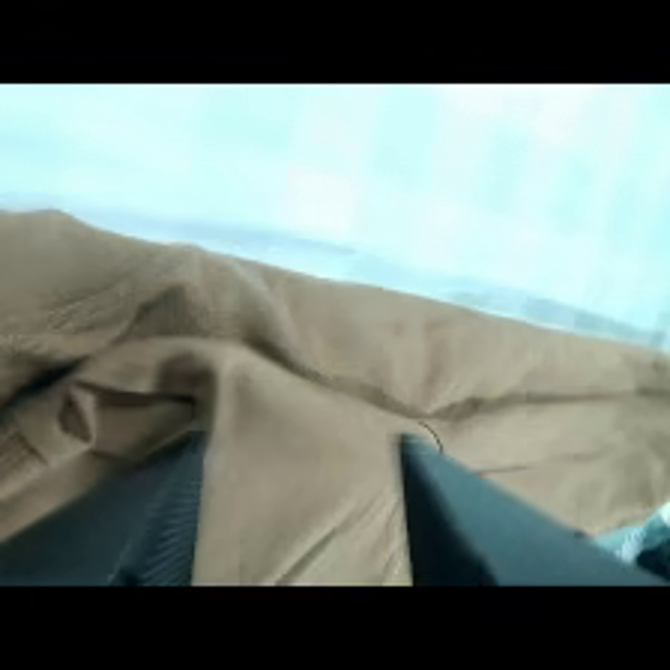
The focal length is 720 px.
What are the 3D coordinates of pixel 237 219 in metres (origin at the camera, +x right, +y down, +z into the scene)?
(-0.024, -0.041, 0.234)

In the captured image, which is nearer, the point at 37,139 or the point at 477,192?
the point at 37,139

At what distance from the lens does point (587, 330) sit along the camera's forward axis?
46.4 cm

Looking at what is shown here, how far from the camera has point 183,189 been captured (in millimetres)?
216

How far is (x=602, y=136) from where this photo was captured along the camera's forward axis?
0.40 meters

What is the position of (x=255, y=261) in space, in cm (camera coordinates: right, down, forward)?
(-1.9, -2.9, 24.4)

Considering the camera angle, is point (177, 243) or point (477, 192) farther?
point (477, 192)

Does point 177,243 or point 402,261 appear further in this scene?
point 402,261

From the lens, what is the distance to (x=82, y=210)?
0.19 metres

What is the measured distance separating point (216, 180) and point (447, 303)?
0.15 metres

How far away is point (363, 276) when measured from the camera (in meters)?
0.29

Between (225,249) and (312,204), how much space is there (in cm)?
4.0

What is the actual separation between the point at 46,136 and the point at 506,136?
0.22 metres

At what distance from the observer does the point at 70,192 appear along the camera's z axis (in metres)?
0.19

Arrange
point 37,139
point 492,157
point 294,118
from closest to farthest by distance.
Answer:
1. point 37,139
2. point 294,118
3. point 492,157

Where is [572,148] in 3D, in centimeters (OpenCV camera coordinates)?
(13.6, -10.4, 37.6)

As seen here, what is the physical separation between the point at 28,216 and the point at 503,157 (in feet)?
0.74

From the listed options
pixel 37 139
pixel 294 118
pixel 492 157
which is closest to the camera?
pixel 37 139

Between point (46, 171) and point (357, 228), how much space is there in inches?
4.94

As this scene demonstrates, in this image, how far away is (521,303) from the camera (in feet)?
1.28

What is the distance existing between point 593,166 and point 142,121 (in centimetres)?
28.8

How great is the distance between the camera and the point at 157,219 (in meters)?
0.21

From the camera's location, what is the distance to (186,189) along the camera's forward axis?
0.22 metres
